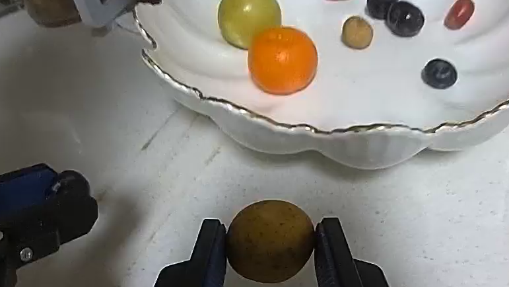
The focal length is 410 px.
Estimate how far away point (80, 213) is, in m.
0.145
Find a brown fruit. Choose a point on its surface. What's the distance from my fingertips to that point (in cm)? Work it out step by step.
Where the fingertips would meet: at (272, 232), depth ≈ 12.9 cm
Brown fruit: at (269, 241), depth ≈ 11.3 cm
Ahead = object depth − fingertip depth = 11.3 − 12.9 = -1.6 cm
Right of the fingertips ≈ -0.1 cm
Down from the fingertips ≈ -0.2 cm
Straight-line distance = √(ahead² + right² + down²) = √((-1.6)² + (-0.1)² + (-0.2)²) = 1.6 cm
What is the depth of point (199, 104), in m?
0.195
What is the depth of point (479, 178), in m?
0.207
